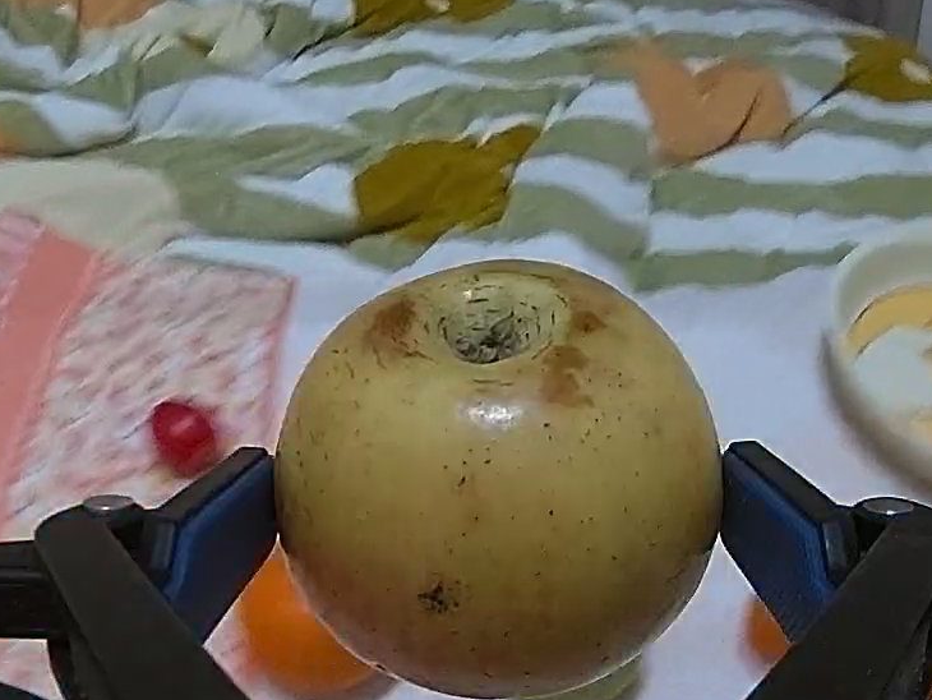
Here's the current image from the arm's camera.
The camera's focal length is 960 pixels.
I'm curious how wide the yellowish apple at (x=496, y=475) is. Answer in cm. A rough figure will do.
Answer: 6 cm
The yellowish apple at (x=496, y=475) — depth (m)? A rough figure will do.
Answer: 0.12 m
